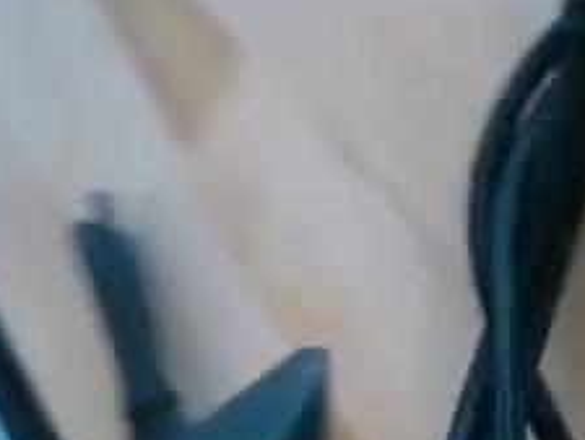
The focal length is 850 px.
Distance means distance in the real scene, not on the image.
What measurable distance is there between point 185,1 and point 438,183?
88 mm

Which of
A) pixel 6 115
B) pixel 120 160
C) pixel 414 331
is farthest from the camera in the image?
pixel 6 115

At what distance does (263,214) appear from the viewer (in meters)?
0.196

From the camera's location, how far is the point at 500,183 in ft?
0.420

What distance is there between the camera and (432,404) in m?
0.164

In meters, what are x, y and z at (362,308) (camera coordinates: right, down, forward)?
(0.015, 0.019, 0.176)

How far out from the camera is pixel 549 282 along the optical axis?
0.425ft

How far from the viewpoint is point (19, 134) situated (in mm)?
274

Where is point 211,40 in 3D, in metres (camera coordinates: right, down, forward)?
(-0.019, -0.043, 0.206)

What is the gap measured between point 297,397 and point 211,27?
0.136 metres

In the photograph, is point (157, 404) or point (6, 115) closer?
point (157, 404)

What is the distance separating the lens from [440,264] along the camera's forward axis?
16.1cm

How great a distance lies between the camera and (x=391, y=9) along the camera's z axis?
0.167 meters

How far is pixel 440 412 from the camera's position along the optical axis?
163 mm

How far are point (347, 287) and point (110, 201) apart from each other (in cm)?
8.8

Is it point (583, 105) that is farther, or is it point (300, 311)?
point (300, 311)

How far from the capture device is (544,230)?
123mm

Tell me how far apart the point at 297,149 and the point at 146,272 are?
6.4 centimetres

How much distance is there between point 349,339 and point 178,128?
7.3 cm

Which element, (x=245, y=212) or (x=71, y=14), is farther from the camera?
(x=71, y=14)

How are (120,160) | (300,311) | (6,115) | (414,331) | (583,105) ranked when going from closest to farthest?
(583,105), (414,331), (300,311), (120,160), (6,115)

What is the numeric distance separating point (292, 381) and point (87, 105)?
0.562 ft

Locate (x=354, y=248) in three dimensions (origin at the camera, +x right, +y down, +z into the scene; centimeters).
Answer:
(1.3, 0.6, 17.6)
